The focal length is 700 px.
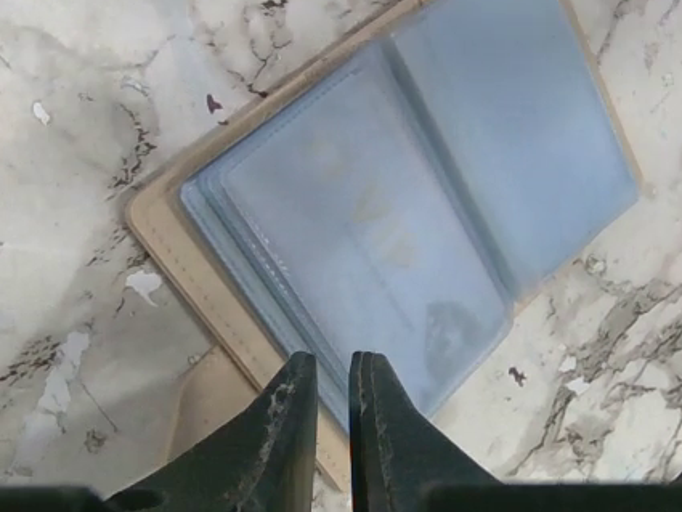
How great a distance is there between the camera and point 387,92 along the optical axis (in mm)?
188

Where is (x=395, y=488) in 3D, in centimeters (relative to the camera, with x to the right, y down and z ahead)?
(0.6, 2.6, 7.6)

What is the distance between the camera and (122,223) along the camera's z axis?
163 mm

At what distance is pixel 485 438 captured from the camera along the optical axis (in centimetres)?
23.0

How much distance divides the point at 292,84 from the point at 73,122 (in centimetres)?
5.5

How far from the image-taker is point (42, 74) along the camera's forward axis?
0.499ft

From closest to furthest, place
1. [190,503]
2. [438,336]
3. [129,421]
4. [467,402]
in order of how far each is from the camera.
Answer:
[190,503], [129,421], [438,336], [467,402]

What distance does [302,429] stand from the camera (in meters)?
0.111

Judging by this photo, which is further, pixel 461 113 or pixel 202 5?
pixel 461 113

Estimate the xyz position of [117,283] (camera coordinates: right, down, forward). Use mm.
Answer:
(-52, 7, 164)

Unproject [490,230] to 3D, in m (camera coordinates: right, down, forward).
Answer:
(0.046, -0.008, 0.210)

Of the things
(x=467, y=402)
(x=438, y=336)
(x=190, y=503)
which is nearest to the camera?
(x=190, y=503)

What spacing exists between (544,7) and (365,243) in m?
0.100

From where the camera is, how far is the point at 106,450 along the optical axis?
6.50 inches

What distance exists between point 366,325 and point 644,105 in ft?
0.492

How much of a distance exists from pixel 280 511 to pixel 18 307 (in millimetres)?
94

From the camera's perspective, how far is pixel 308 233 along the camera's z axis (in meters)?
0.175

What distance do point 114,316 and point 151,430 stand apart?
3.0cm

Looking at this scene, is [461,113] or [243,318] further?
[461,113]

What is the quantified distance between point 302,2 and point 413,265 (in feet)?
0.248

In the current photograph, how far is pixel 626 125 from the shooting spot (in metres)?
0.255

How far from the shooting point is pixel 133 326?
166 millimetres

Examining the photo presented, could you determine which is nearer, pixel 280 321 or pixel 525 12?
pixel 280 321
